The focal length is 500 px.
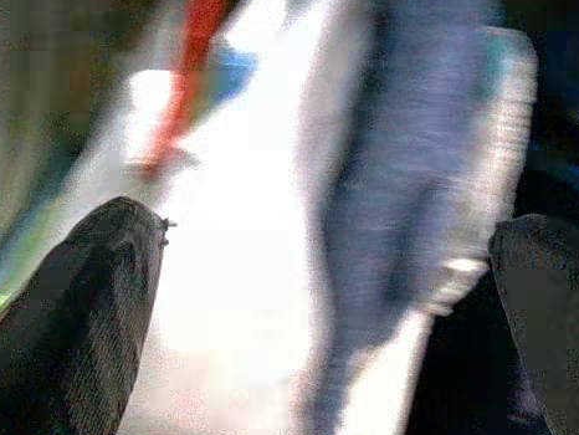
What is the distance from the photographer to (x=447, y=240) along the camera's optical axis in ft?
0.52

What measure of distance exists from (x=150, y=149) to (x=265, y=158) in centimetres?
4.6

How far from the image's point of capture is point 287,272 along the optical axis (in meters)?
0.14

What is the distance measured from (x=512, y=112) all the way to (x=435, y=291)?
63 millimetres

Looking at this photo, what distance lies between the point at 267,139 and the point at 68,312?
82 millimetres

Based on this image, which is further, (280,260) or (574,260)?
(280,260)

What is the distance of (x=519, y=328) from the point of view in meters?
0.09

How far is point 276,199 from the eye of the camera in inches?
5.29

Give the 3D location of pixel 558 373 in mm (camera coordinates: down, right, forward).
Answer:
(25, 43, 80)

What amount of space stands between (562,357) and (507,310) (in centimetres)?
2.1

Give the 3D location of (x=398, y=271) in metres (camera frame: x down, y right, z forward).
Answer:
(0.017, 0.034, 0.160)

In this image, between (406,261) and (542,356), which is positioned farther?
(406,261)

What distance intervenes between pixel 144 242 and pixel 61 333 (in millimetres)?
29

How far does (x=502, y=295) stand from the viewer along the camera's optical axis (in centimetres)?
10.2

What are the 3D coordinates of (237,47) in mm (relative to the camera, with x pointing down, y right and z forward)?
(-54, -17, 160)

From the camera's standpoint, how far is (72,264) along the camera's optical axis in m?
0.07

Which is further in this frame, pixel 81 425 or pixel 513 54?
pixel 513 54

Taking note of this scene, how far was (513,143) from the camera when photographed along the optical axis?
158 millimetres

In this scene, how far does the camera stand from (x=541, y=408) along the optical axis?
0.09 metres

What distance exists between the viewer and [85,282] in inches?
2.69

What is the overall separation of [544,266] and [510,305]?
0.02m
